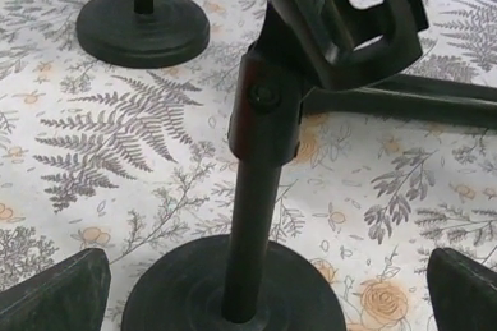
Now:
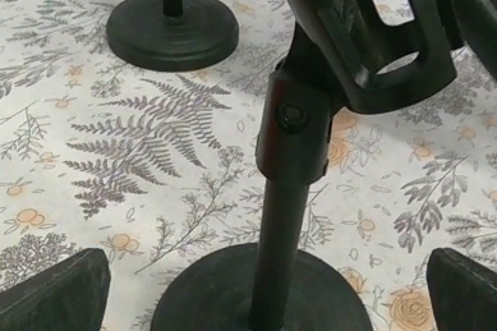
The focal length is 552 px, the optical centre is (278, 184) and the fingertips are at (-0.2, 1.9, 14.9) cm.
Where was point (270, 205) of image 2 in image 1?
[242, 188]
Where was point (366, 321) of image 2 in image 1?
[337, 310]
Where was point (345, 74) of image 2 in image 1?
[315, 51]
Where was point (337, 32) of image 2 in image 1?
[308, 10]
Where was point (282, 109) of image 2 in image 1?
[254, 89]
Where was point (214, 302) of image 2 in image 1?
[186, 292]
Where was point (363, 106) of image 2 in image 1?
[333, 82]
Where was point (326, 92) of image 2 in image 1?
[297, 72]
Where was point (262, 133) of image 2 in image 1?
[234, 117]
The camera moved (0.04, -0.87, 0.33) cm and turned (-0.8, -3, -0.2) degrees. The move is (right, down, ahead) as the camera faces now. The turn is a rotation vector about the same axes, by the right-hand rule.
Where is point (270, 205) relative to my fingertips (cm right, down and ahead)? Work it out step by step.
Same point in image 1: (242, 188)
Lens distortion: small
Without the rotation = (242, 188) rotated by (0.8, 3, 0.2) degrees = (271, 180)
Parallax in y = 180 - 205 = -25 px
Pixels from centre = 180 - 184 = -4 px
Depth = (focal length * move down - pixels from centre * move ahead) / parallax = (552 * (-0.87) - (-4) * 0.33) / (-25) = (-480.24 - (-1.32)) / (-25) = -478.92 / (-25) = 19.2 cm
Right of the camera = (x - centre x) * depth / focal length = (270 - 278) * 19.2 / 552 = -0.3 cm
Down from the camera = (y - centre y) * depth / focal length = (205 - 184) * 19.2 / 552 = 0.7 cm
Offset = (right, down, depth) - fingertips = (-0.3, 0.7, 19.2) - (-0.2, 1.9, 14.9) = (-0.1, -1.2, 4.3) cm
Between the fingers? no
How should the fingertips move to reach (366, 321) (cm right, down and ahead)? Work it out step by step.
Same point in image 1: (337, 310)
Lens distortion: small
Without the rotation = (337, 310) rotated by (0.8, 3, 0.2) degrees = (366, 303)
Parallax in y = 303 - 321 = -18 px
Pixels from centre = 303 - 184 = 119 px
Depth = (focal length * move down - pixels from centre * move ahead) / parallax = (552 * (-0.87) - 119 * 0.33) / (-18) = (-480.24 - 39.27) / (-18) = -519.51 / (-18) = 28.9 cm
Right of the camera = (x - centre x) * depth / focal length = (366 - 278) * 28.9 / 552 = 4.6 cm
Down from the camera = (y - centre y) * depth / focal length = (321 - 184) * 28.9 / 552 = 7.2 cm
Offset = (right, down, depth) - fingertips = (4.6, 7.2, 28.9) - (-0.2, 1.9, 14.9) = (4.8, 5.3, 14.0) cm
Between the fingers? no
